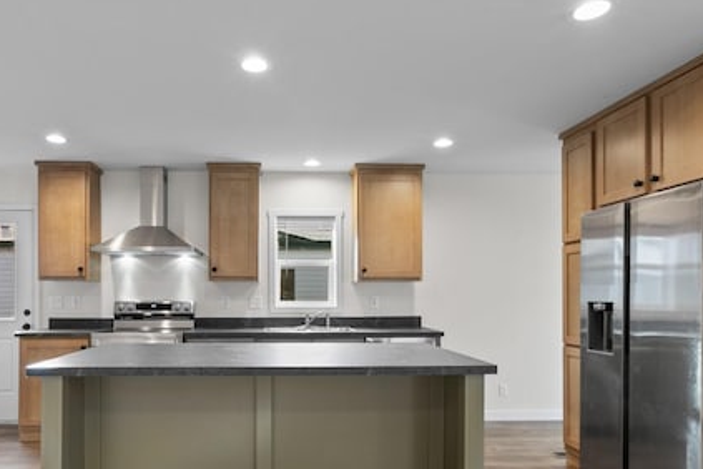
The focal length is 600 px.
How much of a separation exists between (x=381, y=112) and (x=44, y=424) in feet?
8.81

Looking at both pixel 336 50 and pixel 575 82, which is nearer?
pixel 336 50

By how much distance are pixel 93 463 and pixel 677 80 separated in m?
3.48

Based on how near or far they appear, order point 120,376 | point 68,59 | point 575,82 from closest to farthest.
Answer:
point 120,376
point 68,59
point 575,82

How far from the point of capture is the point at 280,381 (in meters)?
2.80

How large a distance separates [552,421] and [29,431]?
4.63 metres

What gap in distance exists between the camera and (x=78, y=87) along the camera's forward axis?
329 cm

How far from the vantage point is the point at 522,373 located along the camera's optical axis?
19.3 feet

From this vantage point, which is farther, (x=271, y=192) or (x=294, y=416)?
(x=271, y=192)

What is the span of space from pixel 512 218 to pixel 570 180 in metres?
1.60

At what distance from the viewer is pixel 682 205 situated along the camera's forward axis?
3.07 m

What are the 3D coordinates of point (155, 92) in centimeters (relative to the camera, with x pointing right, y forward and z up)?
(-113, 342, 81)

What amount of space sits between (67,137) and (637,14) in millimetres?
3653

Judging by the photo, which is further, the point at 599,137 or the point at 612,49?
the point at 599,137

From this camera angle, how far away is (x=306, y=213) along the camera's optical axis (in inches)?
224

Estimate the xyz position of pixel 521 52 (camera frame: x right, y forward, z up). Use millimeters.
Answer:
(798, 3079, 865)

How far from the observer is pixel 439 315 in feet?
19.1

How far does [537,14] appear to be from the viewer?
105 inches

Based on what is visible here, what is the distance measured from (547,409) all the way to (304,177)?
10.5 feet

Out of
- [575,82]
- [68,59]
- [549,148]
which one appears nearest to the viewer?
[68,59]

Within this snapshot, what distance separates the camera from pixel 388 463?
2853mm

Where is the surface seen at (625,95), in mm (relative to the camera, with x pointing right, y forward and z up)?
(1576, 3785, 796)

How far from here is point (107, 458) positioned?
2.65m
